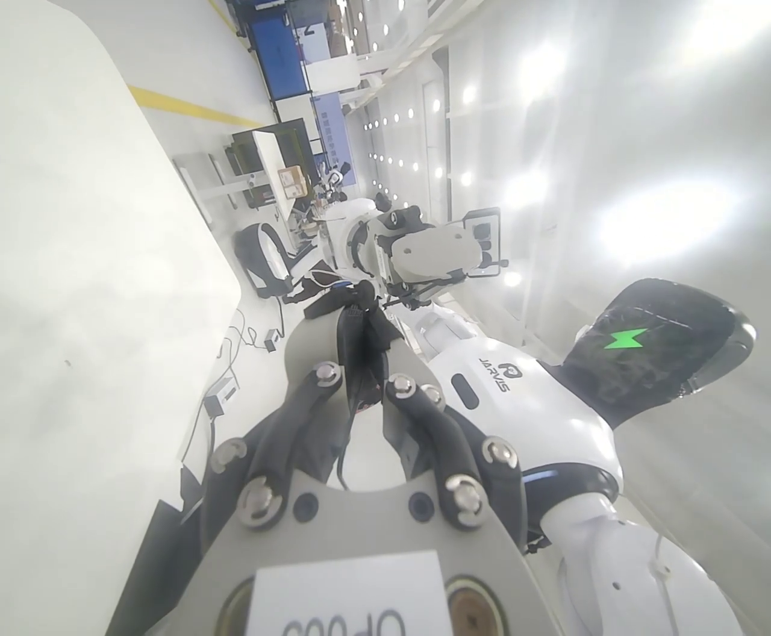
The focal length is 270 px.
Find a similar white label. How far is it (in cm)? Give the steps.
Pixel: (389, 595)
Edge pixels: (253, 593), (444, 593)
Size in the image = 444 − 253 = 191 px
Physical size ≈ 3.4 cm
Depth = focal length × physical size ÷ size in the image = 270 × 3.4 ÷ 191 = 4.8 cm
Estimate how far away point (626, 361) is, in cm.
43.5
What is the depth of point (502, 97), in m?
4.481
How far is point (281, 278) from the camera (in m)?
2.503
